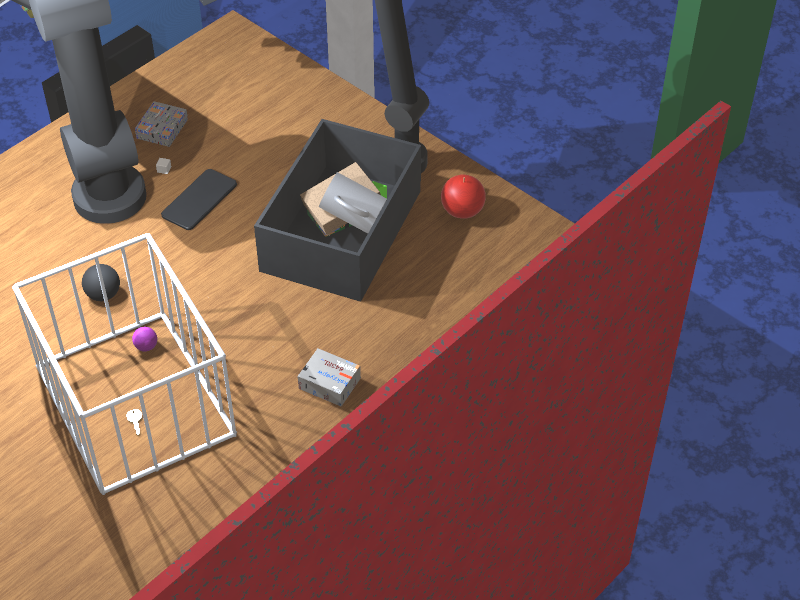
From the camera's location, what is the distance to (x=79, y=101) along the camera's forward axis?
255.6 centimetres

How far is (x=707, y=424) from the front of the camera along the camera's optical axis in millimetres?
3608

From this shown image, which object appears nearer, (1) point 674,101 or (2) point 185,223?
(2) point 185,223

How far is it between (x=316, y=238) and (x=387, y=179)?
0.195 metres

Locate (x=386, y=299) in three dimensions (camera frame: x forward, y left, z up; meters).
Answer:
(2.624, 0.024, 0.001)

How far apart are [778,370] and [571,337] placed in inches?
61.57

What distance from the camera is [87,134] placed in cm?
261.3

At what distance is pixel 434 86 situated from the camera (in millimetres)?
4437

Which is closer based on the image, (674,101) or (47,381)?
(47,381)

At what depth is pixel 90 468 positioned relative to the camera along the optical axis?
2371mm

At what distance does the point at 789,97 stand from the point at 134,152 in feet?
7.934

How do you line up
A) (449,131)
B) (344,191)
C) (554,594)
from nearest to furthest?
1. (344,191)
2. (554,594)
3. (449,131)

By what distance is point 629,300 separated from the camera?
242.9 cm

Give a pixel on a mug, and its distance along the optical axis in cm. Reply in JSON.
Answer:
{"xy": [352, 202], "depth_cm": 260.5}

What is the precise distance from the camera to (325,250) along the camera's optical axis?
2.553 meters

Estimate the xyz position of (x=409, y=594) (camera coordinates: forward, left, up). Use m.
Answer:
(2.381, -0.015, -0.477)

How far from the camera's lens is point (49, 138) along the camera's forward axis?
9.521 feet

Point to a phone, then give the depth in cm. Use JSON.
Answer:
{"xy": [198, 199], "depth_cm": 277.8}

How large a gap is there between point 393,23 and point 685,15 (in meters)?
1.245
